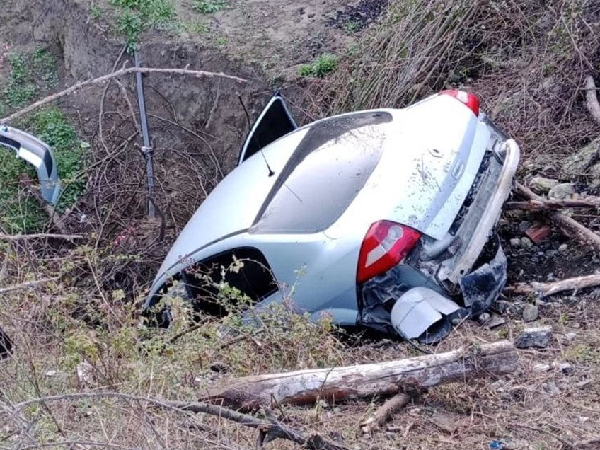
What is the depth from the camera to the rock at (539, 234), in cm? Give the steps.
Edge pixels: (525, 232), (551, 232)
Actual span across the line of sight ≈ 16.5 cm
Span in the image = 551 - 525 = 26 px
Focal length ≈ 800 px
Depth = focal length * actual span / span in the image = 800 * 16.5 / 26 = 507.7 cm
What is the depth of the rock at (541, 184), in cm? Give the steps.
Edge pixels: (530, 179), (556, 185)
Actual span across the line of sight ≈ 17.9 cm
Span in the image = sqrt((556 - 530)^2 + (185 - 179)^2) = 27 px
Depth = focal length * actual span / span in the image = 800 * 17.9 / 27 = 530.4 cm
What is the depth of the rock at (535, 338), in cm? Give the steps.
Edge pixels: (514, 339), (552, 338)
Actual span across the line of sight ≈ 19.5 cm
Span in the image = sqrt((552 - 514)^2 + (339 - 338)^2) = 38 px
Depth = focal length * actual span / span in the image = 800 * 19.5 / 38 = 410.5 cm
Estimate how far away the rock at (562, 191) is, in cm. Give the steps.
Edge pixels: (548, 192), (575, 190)
Actual span across the line of sight ≈ 17.6 cm
Span in the image = sqrt((575 - 548)^2 + (192 - 190)^2) = 27 px
Depth = focal length * actual span / span in the image = 800 * 17.6 / 27 = 521.5 cm
